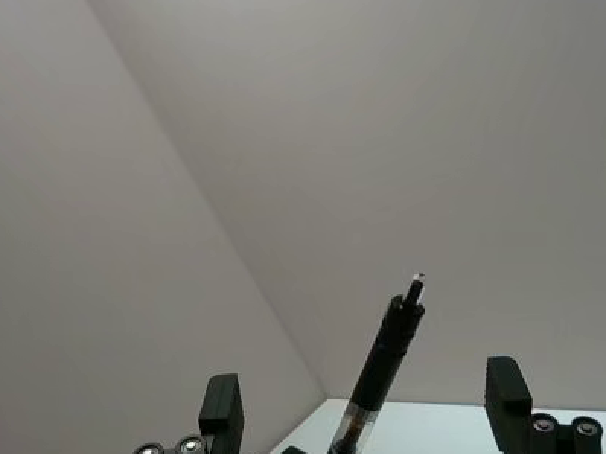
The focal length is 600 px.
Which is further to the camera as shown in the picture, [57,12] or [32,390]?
[57,12]

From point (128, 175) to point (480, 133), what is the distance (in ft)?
1.719

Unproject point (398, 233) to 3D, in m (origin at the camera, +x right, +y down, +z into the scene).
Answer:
(0.109, 0.008, 0.676)

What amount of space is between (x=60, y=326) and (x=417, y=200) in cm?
47.9

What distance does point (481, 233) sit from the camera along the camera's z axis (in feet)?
1.920

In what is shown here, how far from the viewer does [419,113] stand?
0.567 m

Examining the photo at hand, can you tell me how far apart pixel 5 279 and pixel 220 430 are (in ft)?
2.252

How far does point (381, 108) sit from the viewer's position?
59.9 cm

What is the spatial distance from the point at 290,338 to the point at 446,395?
11.96 inches

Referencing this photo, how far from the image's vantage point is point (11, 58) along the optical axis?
79.0 cm

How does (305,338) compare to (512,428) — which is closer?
(512,428)

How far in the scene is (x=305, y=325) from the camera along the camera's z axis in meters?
0.939

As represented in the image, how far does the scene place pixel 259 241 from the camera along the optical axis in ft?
2.989

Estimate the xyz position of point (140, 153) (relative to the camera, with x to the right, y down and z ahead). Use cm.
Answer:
(-23.1, -10.7, 87.7)

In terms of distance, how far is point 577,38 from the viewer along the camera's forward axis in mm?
422

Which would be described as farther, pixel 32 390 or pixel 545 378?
pixel 32 390

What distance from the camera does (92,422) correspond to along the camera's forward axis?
0.789 meters
